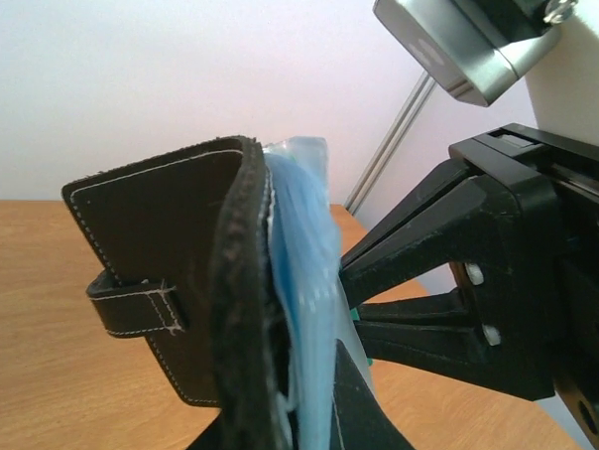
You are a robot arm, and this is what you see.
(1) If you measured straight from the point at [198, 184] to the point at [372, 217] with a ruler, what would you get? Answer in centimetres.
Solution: Straight line: 88.9 cm.
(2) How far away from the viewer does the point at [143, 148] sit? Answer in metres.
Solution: 0.586 m from the camera.
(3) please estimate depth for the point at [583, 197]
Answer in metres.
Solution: Maybe 0.090 m.
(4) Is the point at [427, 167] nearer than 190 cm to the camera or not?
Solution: yes
